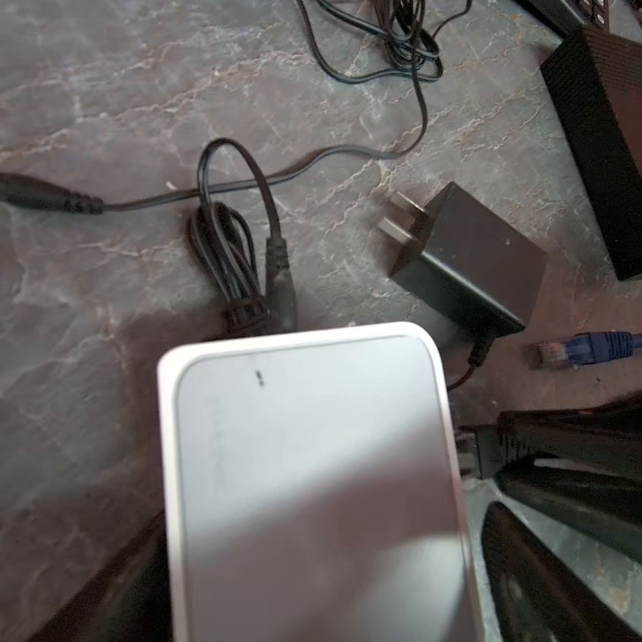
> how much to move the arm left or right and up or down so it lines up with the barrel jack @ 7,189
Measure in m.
0.092 to the left, 0.072 up
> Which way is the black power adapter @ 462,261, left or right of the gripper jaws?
right
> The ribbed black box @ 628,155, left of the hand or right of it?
right
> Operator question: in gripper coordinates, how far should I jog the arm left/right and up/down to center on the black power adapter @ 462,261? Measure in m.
0.048 to the right, 0.047 up
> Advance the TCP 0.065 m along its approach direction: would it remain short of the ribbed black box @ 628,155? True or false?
True
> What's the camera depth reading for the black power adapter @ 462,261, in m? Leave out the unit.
0.129
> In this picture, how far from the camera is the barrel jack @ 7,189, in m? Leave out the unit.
0.103
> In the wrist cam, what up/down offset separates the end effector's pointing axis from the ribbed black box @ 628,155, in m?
0.074 up
